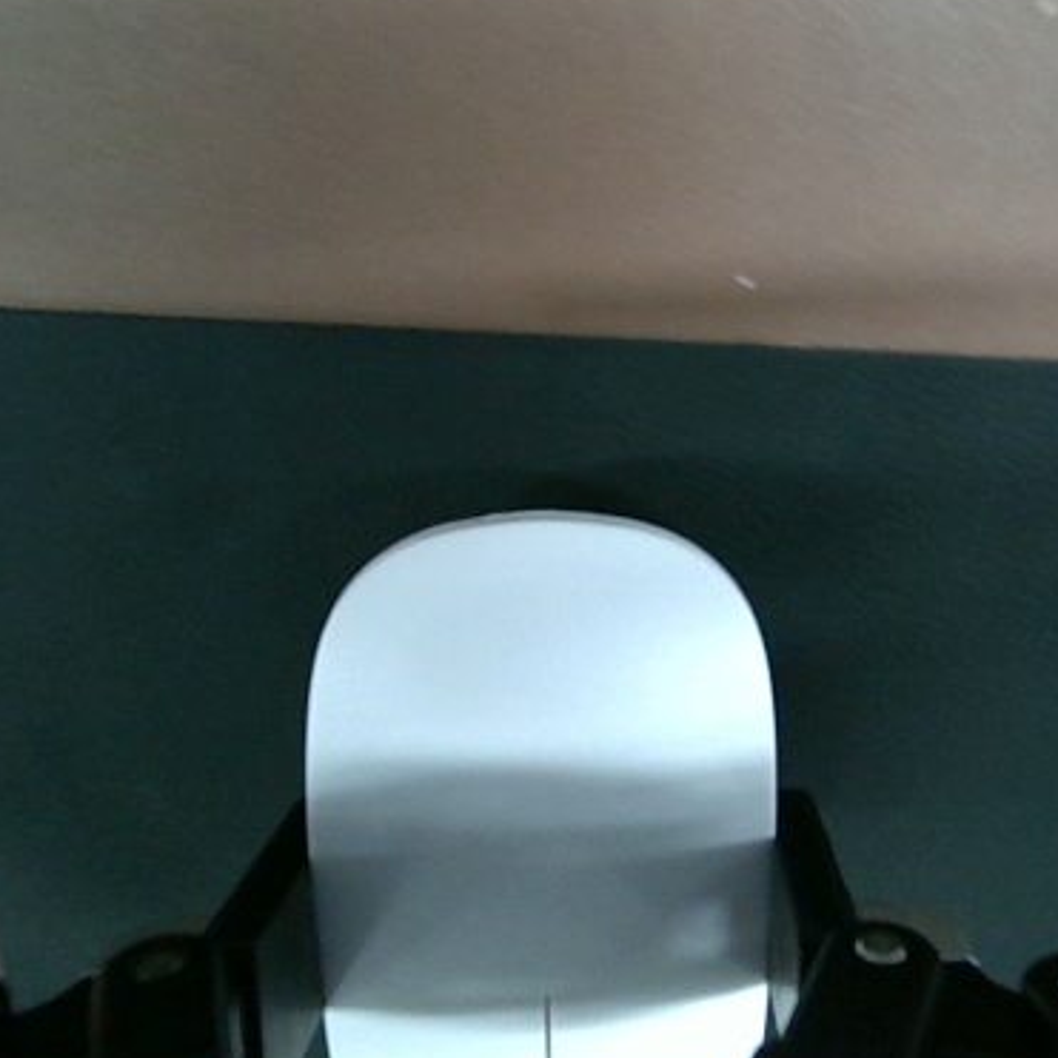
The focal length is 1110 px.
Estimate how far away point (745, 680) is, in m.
0.14
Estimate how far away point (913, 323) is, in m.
0.15
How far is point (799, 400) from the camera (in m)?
0.15
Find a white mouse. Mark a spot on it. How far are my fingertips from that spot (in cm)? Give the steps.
Where the fingertips would meet: pixel (555, 843), depth ≈ 16.4 cm
White mouse: pixel (543, 705), depth ≈ 13.8 cm
Ahead = object depth - fingertip depth = 13.8 - 16.4 = -2.6 cm
Right of the fingertips ≈ 0.0 cm
Down from the fingertips ≈ -2.7 cm
Distance = √(ahead² + right² + down²) = √((-2.6)² + 0.0² + (-2.7)²) = 3.7 cm
